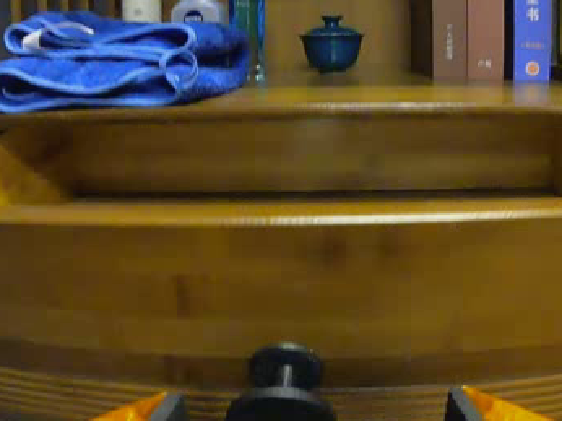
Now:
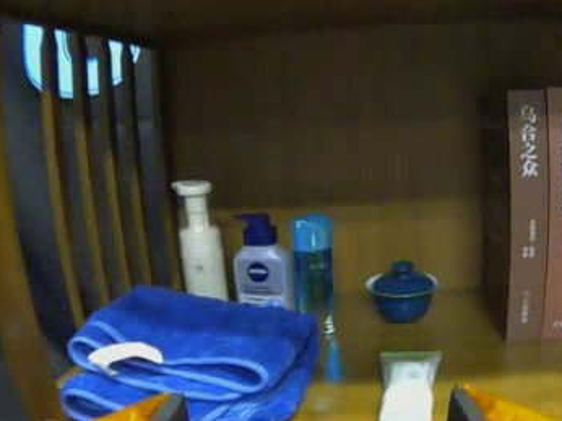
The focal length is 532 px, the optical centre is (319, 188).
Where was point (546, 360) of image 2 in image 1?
[473, 84]
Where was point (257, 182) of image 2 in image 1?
out of view
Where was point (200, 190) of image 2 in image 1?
out of view
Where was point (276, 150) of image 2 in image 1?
out of view
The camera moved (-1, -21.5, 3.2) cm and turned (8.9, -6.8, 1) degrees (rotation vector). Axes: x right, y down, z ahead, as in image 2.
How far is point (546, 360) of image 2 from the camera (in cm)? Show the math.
Match in image 1: (473, 84)
Lens distortion: too large to triangulate
Depth by eye ≈ 42.2 cm
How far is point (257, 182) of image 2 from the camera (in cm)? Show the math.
Match in image 1: out of view, so can't triangulate
Depth by eye ≈ 64.5 cm
